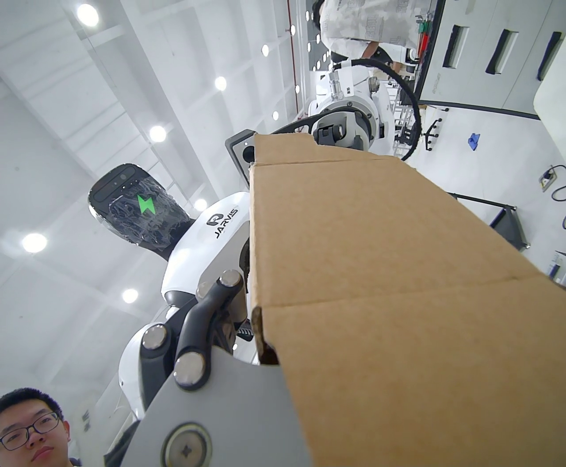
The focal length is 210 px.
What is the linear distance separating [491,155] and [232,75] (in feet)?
16.797

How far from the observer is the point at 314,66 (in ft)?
20.840

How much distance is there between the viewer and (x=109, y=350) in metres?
4.243

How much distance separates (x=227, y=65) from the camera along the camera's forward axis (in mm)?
4711

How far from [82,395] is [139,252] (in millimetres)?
3109

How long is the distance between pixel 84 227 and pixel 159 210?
14.102ft

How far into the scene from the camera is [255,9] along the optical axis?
4.920 meters

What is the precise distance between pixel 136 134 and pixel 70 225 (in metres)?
1.925

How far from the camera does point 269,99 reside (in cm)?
601.3

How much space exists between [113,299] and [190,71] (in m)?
4.768

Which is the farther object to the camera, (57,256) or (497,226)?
(57,256)

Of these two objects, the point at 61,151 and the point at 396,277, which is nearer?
the point at 396,277

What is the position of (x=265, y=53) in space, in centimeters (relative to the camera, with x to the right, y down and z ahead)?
(-20.0, -462.2, 547.2)

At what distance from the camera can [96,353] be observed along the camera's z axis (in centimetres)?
408.4

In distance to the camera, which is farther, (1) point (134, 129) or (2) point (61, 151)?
(1) point (134, 129)

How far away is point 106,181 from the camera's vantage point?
0.477 meters

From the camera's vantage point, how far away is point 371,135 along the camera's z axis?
241 mm

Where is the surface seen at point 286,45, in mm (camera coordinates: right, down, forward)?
(399, -5437, 6116)

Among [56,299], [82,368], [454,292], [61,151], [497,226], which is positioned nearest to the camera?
[454,292]

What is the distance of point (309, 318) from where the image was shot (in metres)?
0.057

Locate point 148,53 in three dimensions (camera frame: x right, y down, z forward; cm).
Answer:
(-214.5, -299.1, 347.8)

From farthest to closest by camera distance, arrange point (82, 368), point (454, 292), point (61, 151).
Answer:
point (82, 368) → point (61, 151) → point (454, 292)

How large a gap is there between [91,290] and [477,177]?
605.7 centimetres
